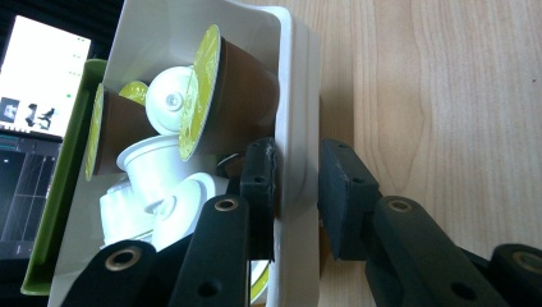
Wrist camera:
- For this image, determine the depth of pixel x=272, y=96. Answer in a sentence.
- From the lens, pixel x=272, y=96 is about 3.8 inches away.
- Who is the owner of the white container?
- The photo does not reveal that.
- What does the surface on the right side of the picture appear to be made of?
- It appears to be made of wood or a wood-look laminate.
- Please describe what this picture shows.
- A black gripper has its two jaws on either side of the wall of a white container holding brown and white capsules, with a light wood-grain surface to the right and a lit screen at the upper left.
